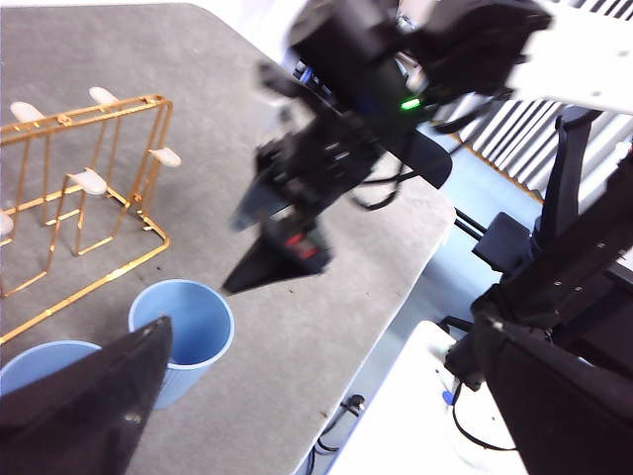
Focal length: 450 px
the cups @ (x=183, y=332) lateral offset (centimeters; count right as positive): -13.3
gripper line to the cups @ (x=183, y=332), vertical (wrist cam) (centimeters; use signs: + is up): -16.1
